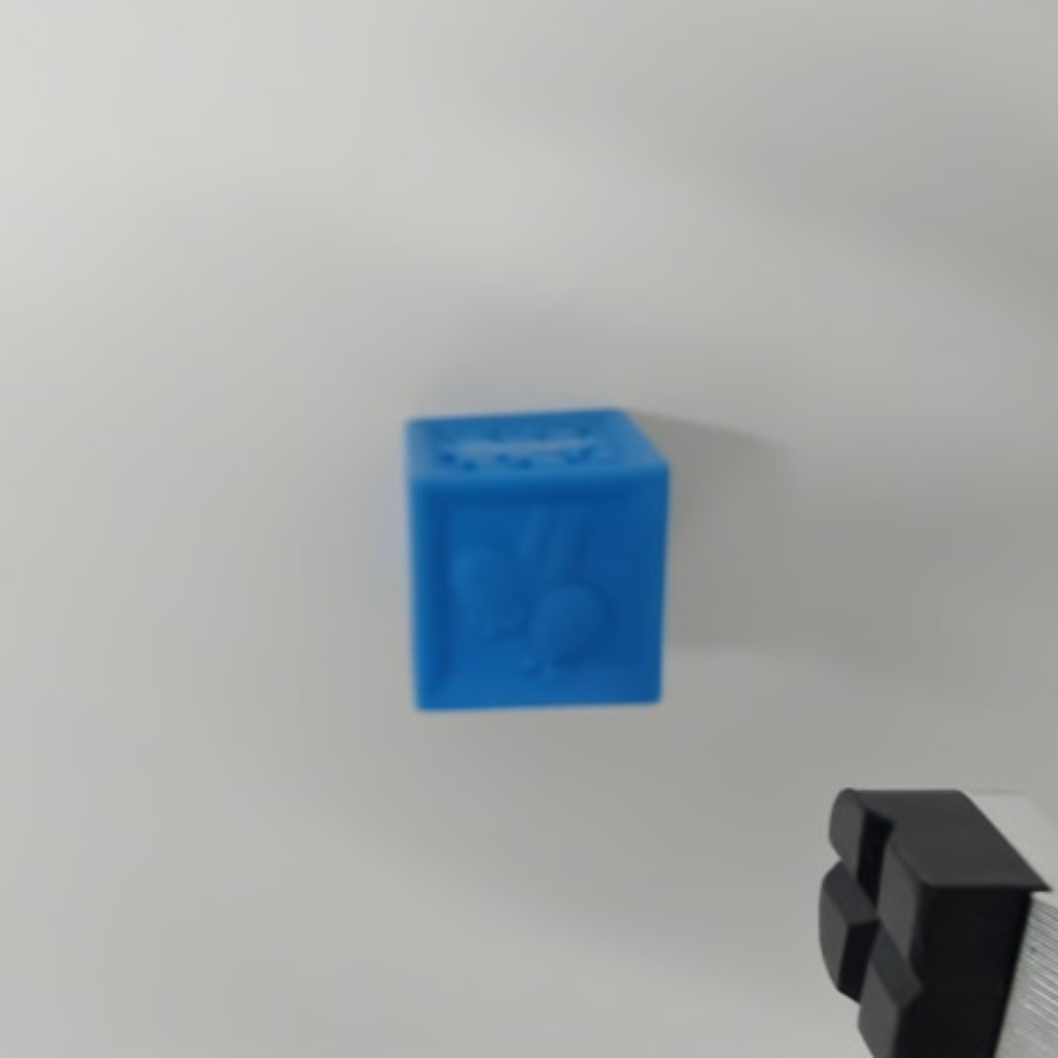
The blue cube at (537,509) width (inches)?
2.1in

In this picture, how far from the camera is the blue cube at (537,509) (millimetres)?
249mm

